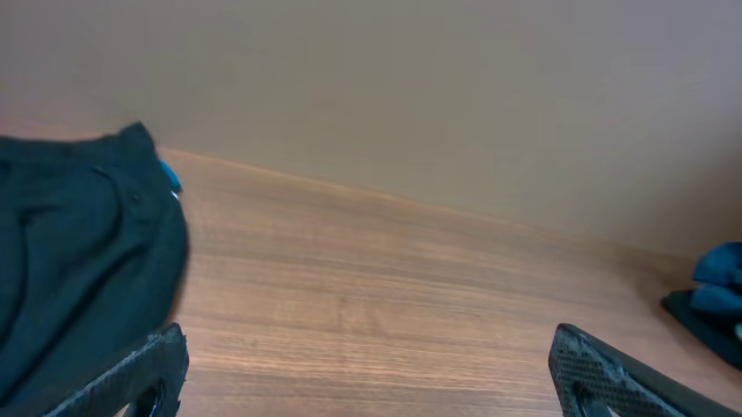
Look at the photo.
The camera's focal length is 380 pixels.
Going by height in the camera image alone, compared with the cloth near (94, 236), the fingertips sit lower.
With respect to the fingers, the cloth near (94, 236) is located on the left.
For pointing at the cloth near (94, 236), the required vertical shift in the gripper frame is down.
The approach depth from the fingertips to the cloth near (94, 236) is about 0.207 m.
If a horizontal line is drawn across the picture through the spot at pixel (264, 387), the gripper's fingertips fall above it.
